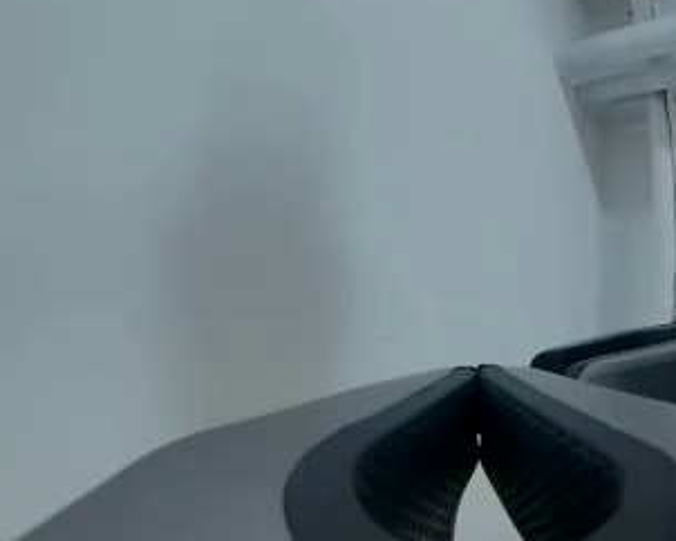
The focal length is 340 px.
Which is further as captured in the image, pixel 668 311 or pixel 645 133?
pixel 645 133

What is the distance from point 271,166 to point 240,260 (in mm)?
133

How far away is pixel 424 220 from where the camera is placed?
63.5 centimetres

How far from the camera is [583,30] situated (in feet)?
3.576

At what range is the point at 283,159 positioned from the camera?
48.9 cm

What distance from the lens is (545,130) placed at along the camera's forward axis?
0.891m

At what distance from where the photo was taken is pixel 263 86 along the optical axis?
0.463 metres

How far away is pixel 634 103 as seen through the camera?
0.949m

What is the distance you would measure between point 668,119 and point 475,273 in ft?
3.591

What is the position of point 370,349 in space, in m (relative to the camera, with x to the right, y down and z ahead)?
(0.050, 0.134, 0.584)

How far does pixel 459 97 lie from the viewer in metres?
0.671

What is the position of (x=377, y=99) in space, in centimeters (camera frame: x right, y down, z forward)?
(5.4, -30.2, 56.2)

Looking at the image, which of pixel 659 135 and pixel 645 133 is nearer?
pixel 659 135

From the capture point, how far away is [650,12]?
2.441ft

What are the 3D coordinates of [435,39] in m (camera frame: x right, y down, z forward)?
(0.178, -0.509, 0.620)

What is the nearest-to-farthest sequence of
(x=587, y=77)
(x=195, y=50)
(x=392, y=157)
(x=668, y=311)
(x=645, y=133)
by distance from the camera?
(x=195, y=50) → (x=392, y=157) → (x=668, y=311) → (x=587, y=77) → (x=645, y=133)

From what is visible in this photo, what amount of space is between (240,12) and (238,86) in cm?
11.6

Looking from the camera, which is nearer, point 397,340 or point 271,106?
point 271,106

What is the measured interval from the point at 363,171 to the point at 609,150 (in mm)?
1451

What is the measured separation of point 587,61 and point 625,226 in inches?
31.56

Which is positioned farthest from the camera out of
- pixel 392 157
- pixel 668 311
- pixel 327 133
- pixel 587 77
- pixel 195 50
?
pixel 587 77

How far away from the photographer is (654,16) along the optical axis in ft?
2.486

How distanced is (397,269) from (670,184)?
3.700 ft
